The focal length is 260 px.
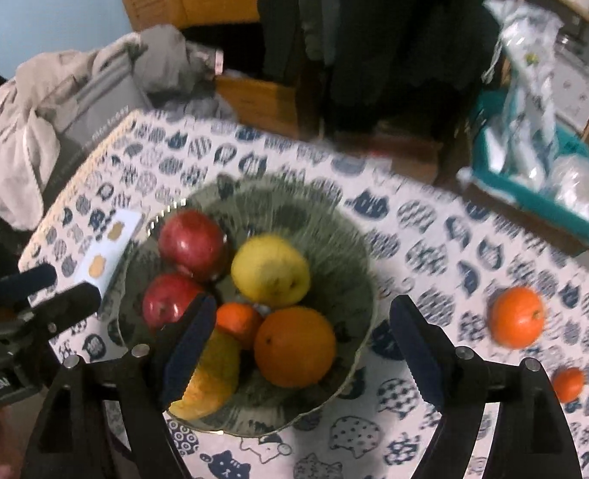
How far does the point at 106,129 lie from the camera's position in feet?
1.307

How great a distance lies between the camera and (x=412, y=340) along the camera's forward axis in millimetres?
87

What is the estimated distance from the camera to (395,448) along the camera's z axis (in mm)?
155

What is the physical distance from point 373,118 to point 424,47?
318mm

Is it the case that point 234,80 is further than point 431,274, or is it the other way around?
point 234,80

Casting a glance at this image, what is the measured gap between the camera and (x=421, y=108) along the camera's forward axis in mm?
500

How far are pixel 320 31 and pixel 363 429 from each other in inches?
22.63

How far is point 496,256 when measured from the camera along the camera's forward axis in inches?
8.94

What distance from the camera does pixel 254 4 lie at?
1.455ft

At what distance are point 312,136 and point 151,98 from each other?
0.526 metres

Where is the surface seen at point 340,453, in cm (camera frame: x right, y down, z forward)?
(3.5, 17.2, 15.9)

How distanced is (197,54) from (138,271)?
0.709m

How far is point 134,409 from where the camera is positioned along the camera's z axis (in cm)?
5.0

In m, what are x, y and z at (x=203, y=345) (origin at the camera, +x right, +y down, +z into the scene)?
(-0.038, 0.044, 0.099)

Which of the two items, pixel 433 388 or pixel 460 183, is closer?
pixel 433 388

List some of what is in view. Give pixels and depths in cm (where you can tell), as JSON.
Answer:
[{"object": "big orange", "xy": [295, 347], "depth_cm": 17.1}, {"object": "loose orange", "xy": [518, 317], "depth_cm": 16.3}, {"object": "yellow pear", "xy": [270, 271], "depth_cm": 19.7}, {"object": "small mandarin", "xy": [237, 321], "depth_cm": 20.4}, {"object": "bowl", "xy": [356, 260], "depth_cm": 22.3}, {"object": "smaller mandarin", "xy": [569, 383]}]

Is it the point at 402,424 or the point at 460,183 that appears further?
the point at 460,183

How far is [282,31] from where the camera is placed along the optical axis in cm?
41.3
